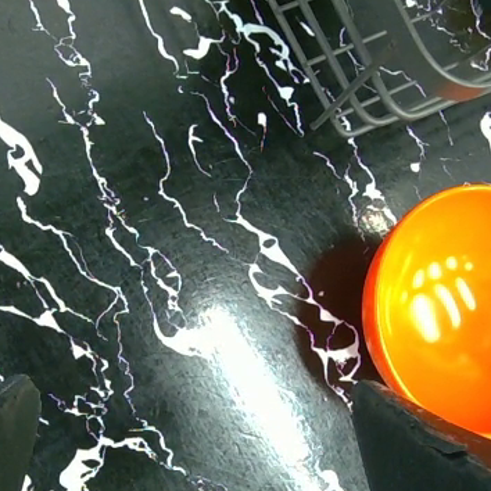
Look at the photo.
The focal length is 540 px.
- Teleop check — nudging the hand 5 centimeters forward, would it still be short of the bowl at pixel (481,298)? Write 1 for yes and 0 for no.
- 1
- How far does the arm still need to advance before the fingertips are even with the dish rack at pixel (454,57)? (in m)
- about 0.236 meters
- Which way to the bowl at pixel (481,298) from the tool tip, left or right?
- right
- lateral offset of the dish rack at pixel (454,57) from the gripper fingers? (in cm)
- right by 14.4 centimeters
